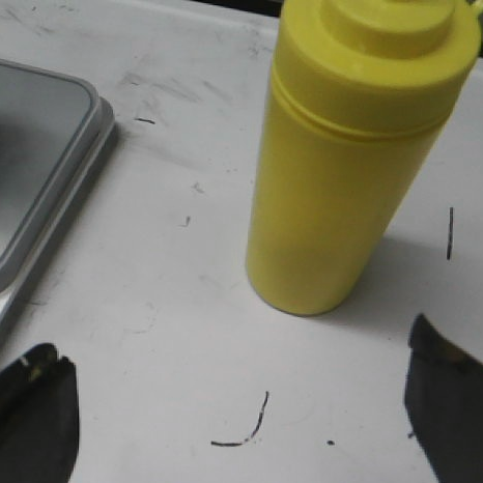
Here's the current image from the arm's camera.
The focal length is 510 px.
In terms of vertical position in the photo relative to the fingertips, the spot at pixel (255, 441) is further down.
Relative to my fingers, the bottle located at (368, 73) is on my right.
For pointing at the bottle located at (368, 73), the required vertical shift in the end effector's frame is up.
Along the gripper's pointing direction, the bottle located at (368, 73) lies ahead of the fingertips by 2.1 in.
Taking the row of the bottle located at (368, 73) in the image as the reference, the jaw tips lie below it.
